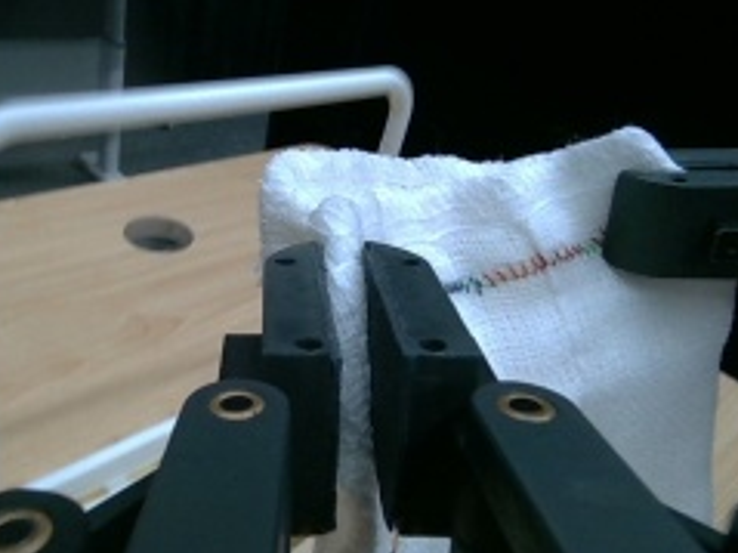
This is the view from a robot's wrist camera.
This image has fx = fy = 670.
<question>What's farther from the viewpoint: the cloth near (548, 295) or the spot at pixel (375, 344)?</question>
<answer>the cloth near (548, 295)</answer>
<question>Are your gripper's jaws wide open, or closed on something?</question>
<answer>Closed on some white fabric</answer>
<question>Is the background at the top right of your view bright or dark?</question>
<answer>Very dark, nearly black</answer>
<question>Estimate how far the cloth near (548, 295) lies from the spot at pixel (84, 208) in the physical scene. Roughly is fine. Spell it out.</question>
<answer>sixteen inches</answer>
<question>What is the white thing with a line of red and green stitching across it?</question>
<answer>It is a piece of white cloth, possibly a towel.</answer>
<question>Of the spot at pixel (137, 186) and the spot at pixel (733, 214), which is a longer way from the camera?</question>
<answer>the spot at pixel (137, 186)</answer>
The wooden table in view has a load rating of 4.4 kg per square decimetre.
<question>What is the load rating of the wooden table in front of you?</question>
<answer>4.4 kg per square decimetre</answer>
